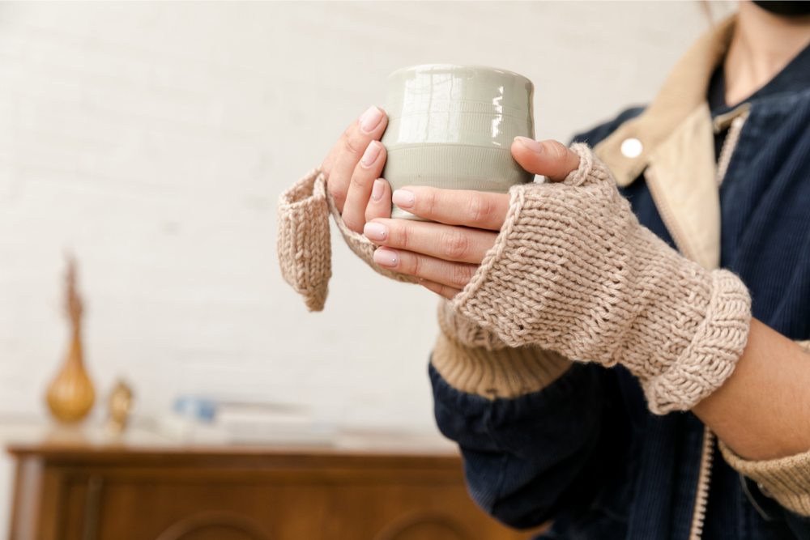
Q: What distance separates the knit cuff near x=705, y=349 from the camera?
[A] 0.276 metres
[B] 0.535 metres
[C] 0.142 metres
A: [B] 0.535 metres
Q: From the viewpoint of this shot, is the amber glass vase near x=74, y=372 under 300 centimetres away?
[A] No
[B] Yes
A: [B] Yes
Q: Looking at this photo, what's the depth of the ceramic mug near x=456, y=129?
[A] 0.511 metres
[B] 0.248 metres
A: [A] 0.511 metres
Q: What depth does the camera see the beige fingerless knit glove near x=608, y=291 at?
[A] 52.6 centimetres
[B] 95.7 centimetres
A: [A] 52.6 centimetres
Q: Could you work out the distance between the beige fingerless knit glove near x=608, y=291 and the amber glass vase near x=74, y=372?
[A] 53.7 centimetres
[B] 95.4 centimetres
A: [B] 95.4 centimetres
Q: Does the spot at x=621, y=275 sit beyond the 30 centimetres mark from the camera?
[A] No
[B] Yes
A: [B] Yes
